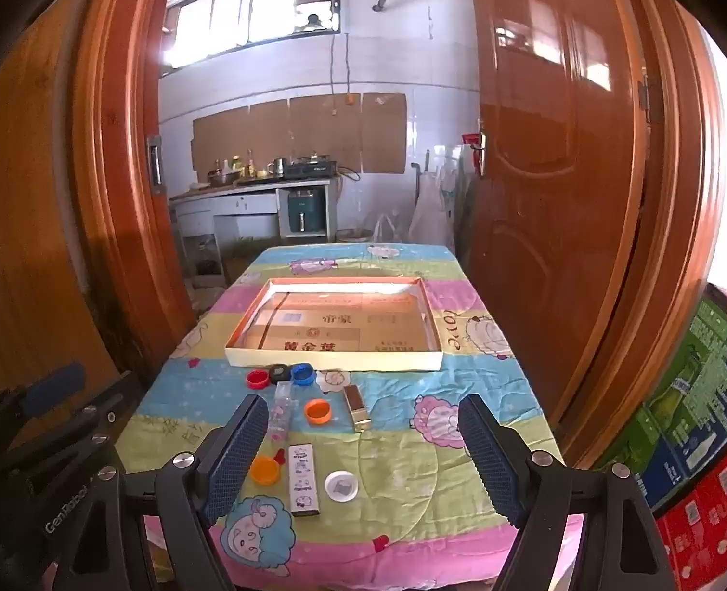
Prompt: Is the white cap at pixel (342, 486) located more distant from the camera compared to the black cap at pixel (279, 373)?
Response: no

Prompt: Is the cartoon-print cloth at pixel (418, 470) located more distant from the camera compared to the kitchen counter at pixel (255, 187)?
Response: no

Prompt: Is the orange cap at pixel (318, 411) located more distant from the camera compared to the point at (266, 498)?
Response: yes

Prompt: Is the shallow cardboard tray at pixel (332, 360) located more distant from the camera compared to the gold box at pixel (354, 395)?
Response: yes

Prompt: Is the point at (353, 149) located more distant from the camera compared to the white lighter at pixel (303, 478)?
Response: yes

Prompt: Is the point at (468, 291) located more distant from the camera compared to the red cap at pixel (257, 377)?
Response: yes

